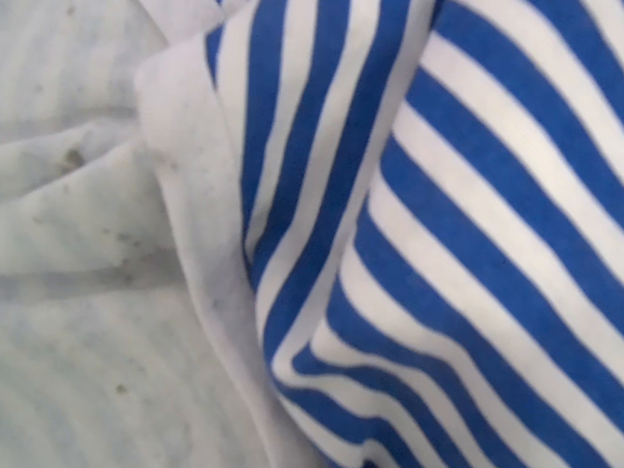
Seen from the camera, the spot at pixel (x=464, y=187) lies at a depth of 71 mm.
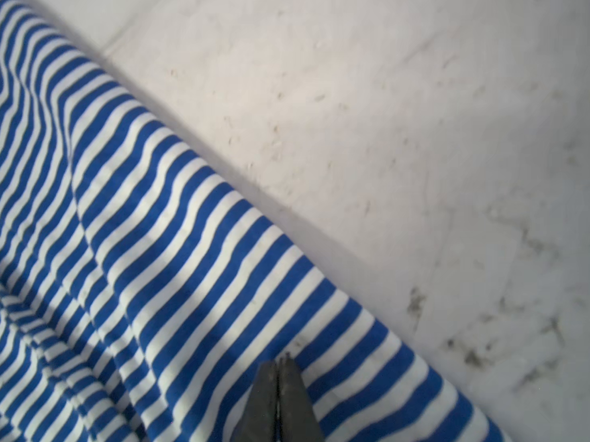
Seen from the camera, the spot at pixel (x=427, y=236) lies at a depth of 88 mm.
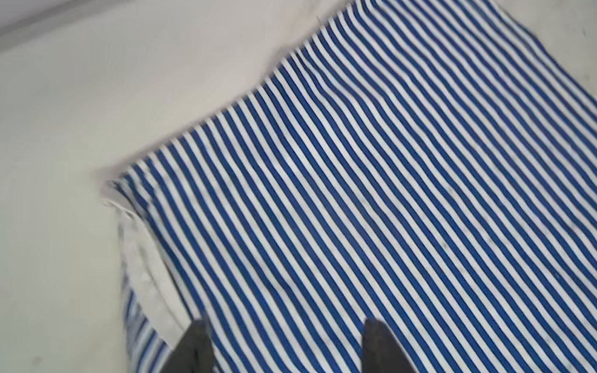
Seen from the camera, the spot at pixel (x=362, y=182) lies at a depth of 310 mm.
